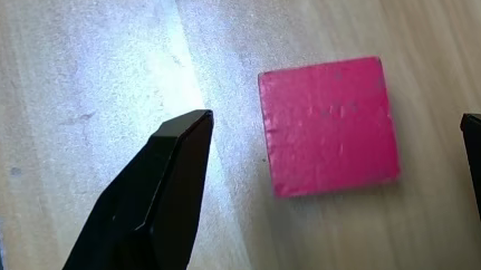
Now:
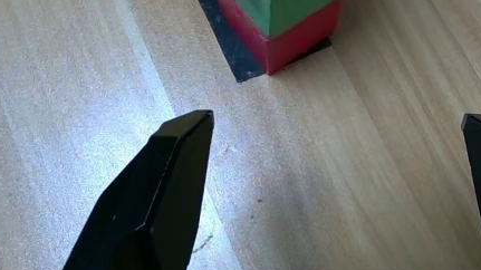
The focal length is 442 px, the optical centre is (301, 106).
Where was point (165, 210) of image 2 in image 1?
on the gripper
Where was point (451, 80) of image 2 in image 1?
out of view
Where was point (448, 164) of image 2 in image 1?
out of view
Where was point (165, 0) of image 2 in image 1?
out of view
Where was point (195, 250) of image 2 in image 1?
out of view
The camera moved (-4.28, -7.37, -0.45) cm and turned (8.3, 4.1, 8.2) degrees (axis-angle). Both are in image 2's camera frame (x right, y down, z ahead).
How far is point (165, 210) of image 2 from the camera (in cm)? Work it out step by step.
Match in image 1: it moves with the camera, so can't triangulate
Depth by eye ≈ 8.9 cm
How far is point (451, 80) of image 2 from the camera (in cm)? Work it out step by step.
Match in image 1: out of view, so can't triangulate
Depth by eye ≈ 21.4 cm
